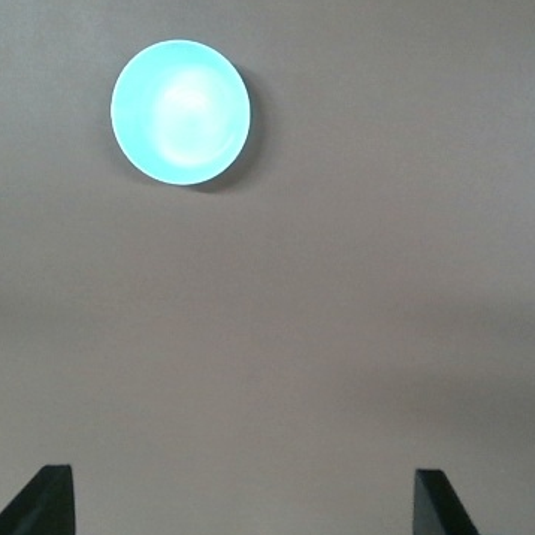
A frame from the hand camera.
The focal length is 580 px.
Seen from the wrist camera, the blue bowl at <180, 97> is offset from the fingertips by 0.084 m to the left.
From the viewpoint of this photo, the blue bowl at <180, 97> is 0.528 m away.
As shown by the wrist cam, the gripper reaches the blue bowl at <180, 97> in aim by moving up.
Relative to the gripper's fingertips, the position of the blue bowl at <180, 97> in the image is higher.
